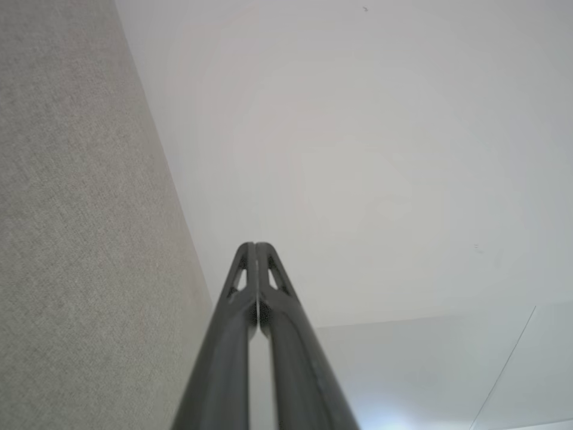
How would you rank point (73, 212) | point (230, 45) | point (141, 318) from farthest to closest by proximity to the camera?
1. point (230, 45)
2. point (141, 318)
3. point (73, 212)

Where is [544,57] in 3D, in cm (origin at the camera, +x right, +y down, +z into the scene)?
(40.5, -24.7, 47.5)

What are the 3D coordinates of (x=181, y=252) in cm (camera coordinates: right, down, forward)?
(-14.7, 5.2, 40.2)

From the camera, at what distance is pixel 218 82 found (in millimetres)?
511

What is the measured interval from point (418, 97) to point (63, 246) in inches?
21.31

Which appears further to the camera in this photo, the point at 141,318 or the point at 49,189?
the point at 141,318

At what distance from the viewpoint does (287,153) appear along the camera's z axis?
58.0 centimetres

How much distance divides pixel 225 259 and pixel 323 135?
0.386 m

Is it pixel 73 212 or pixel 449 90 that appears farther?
pixel 449 90

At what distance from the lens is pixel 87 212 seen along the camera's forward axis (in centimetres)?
21.3

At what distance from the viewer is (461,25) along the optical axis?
45.2 cm

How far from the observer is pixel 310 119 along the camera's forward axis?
542 mm

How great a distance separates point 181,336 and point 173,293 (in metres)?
0.056

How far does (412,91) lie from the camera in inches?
19.91

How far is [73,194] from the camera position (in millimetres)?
200

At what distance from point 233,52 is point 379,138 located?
11.90 inches

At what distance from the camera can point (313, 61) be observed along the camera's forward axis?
48.9cm

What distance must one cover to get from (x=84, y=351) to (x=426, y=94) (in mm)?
572

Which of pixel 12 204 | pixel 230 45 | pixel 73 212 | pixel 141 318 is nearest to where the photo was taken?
pixel 12 204

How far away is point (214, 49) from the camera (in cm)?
48.4

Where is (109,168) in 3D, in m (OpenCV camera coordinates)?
(-0.159, -0.042, 0.249)

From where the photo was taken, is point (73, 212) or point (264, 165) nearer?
point (73, 212)

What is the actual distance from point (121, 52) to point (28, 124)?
0.183m
